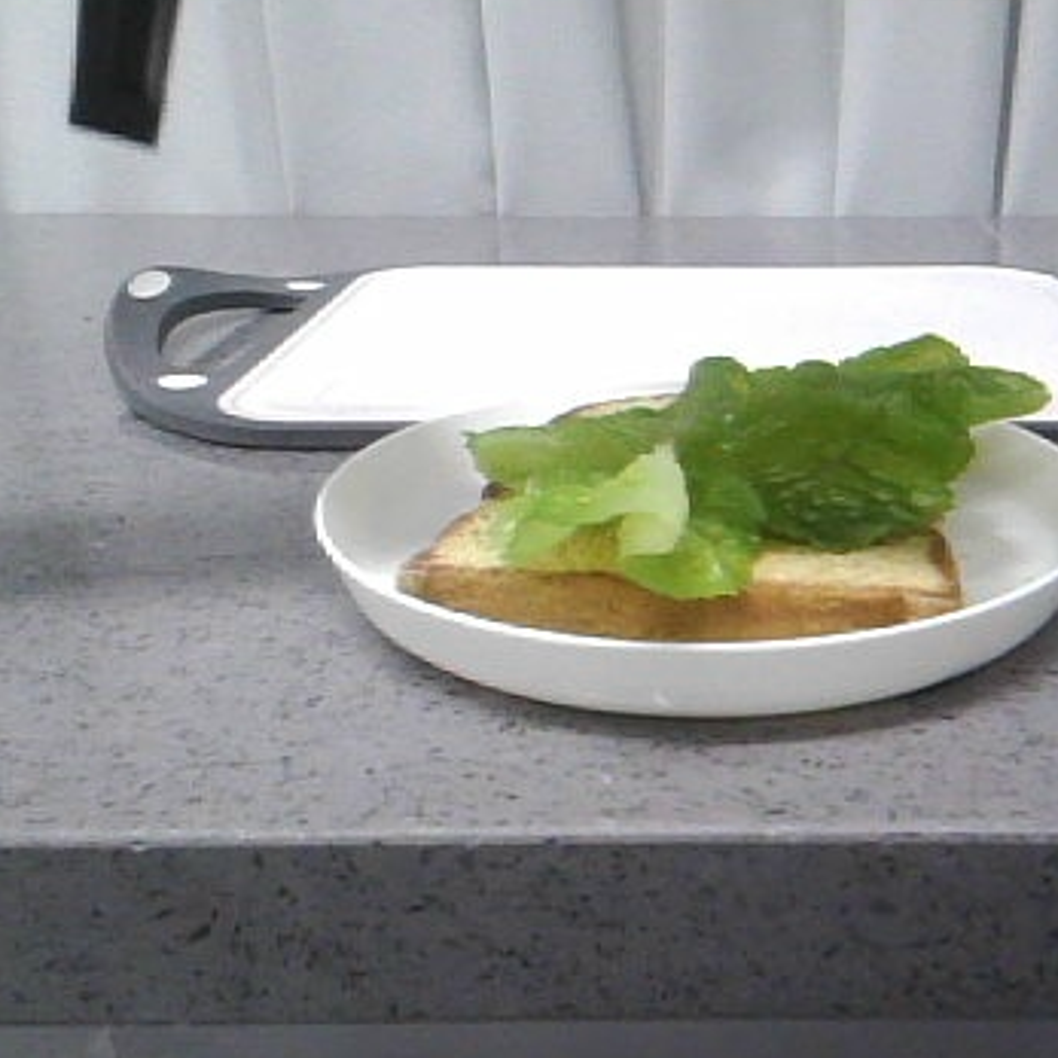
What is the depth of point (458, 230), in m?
0.85
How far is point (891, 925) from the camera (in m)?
0.27
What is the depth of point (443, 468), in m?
0.40
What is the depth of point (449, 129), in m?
0.83
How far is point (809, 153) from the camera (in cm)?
85.1
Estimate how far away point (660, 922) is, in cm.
26.5
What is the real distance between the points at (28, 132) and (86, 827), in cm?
72.1
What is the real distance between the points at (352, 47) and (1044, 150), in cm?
38.1
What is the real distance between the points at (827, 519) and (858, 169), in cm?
55.7
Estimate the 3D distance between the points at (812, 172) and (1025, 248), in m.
0.13
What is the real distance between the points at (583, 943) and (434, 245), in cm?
65.9
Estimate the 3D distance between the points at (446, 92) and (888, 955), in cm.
67.9
